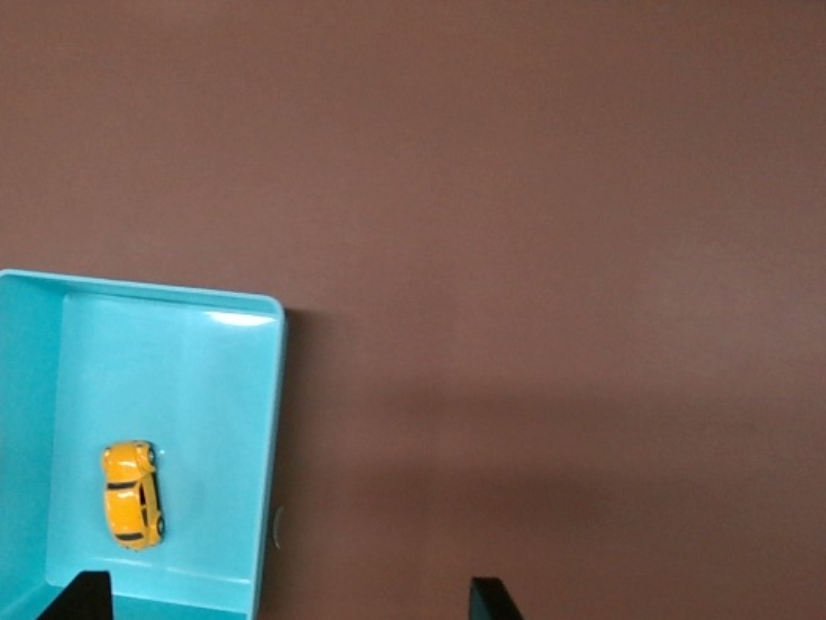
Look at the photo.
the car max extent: 10.6 cm
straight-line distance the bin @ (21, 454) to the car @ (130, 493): 10.7 cm
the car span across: 4.8 cm
